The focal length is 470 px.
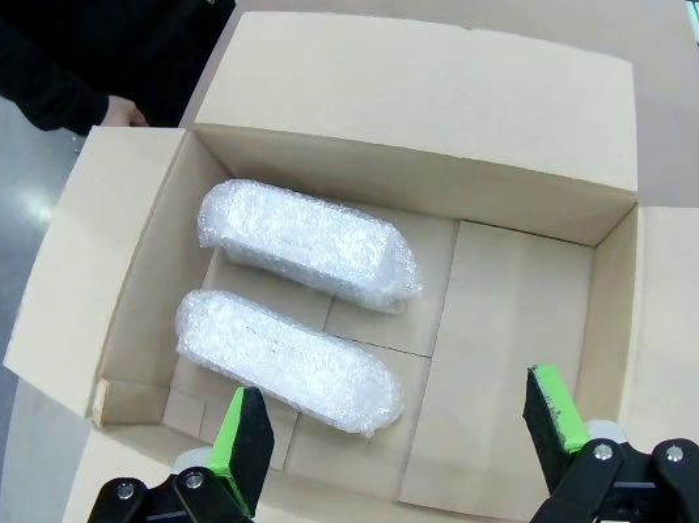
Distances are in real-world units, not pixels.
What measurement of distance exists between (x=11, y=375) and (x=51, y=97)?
141.3 centimetres

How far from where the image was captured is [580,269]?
378 mm

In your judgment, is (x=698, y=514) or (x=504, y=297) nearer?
(x=698, y=514)

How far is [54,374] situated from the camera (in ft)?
1.03

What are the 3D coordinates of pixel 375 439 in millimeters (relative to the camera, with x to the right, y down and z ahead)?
(20, 143, 363)

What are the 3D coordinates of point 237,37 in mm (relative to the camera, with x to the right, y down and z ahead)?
(-99, -195, 375)

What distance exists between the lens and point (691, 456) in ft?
0.26

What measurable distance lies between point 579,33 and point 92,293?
559 mm

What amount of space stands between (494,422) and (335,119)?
0.26m

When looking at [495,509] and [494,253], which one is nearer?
[495,509]

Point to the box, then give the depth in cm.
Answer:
(522,144), 30.9 cm

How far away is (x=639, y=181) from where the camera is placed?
39.7 cm

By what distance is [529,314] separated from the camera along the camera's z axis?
37.2 centimetres

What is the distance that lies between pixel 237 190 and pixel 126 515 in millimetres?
300

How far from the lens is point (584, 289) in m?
0.37

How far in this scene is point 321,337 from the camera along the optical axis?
12.60 inches

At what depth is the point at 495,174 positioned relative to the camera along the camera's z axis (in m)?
0.32

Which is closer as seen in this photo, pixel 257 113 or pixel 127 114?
pixel 257 113
